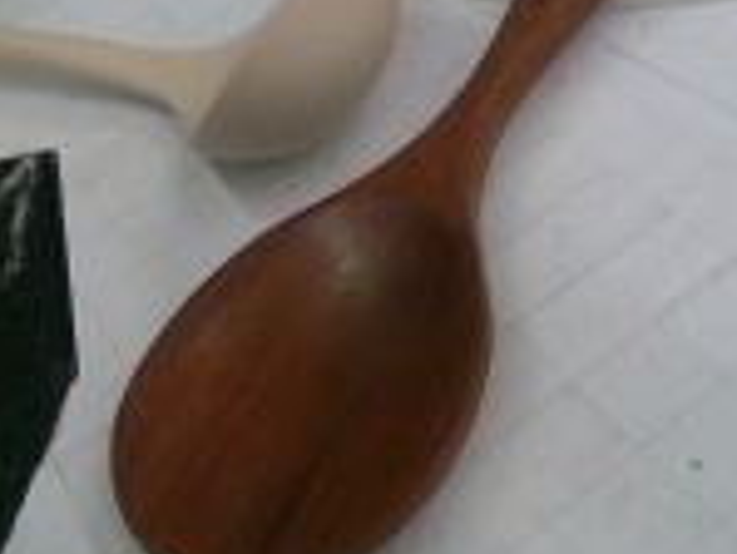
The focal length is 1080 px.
Query: Of the spot at 546,46 and the spot at 249,516, which is a longer way from the camera?
Result: the spot at 546,46
Query: how far is it the spot at 610,368 to the spot at 546,46
Report lengths in mm.
Result: 83 mm
Query: Verify: the spot at 383,353 has smaller depth from the camera than the spot at 140,264.
Result: yes
Query: Give the depth of the spot at 333,239 relative to the camera. Report lengths in mm.
Result: 237 mm
Query: How far back from the spot at 610,368 is the spot at 299,185 along the optical axis? Report lengths in mm.
Result: 53 mm
Query: Checking: how far is the spot at 299,185 from the spot at 140,264? Report lengths in mm.
Result: 45 mm
Query: What's the as-the-crow-flies distance from the spot at 249,516 to the spot at 333,239? Report lengths in mm.
Result: 63 mm
